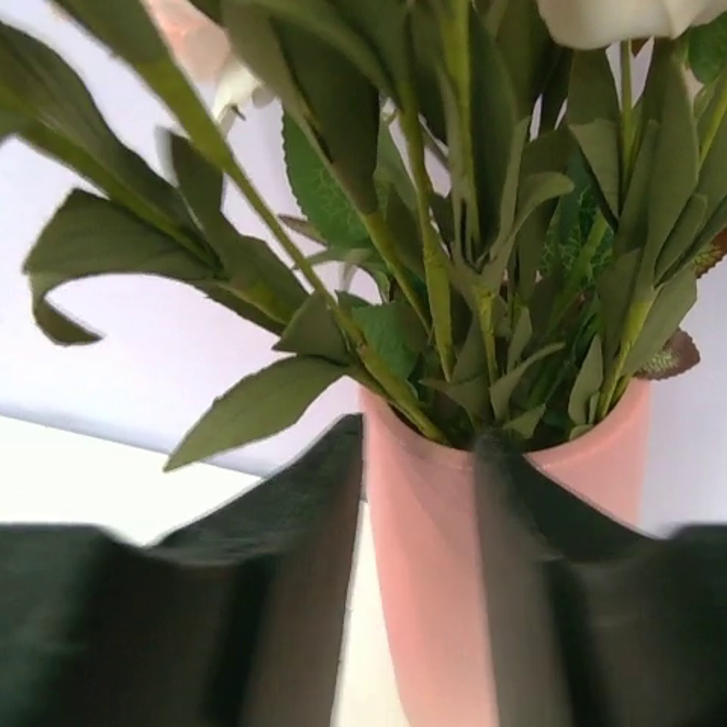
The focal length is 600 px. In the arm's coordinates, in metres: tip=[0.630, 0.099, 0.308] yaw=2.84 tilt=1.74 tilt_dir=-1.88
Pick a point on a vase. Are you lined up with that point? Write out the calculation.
Vase: pixel (599, 456)
Spot straight below the gripper: (415, 434)
Offset right in the image ≈ 0.047 m
Offset up in the image ≈ 0.000 m
Image right, in the arm's axes = (cos(yaw), sin(yaw)) = (cos(2.84), sin(2.84)) = (-0.955, 0.297)
Image up, in the arm's axes = (-sin(yaw), cos(yaw)) = (-0.297, -0.955)
Move = offset right · image right + offset up · image up = 0.047 · (-0.955, 0.297) + 0.000 · (-0.297, -0.955) = (-0.045, 0.014) m
New position = tip + move = (0.630, 0.099) + (-0.045, 0.014) = (0.585, 0.113) m
Length of the move = √((-0.045)² + 0.014²) = 0.047 m
Lined up (within 0.02 m)? 0.047 ≥ 0.02, so no
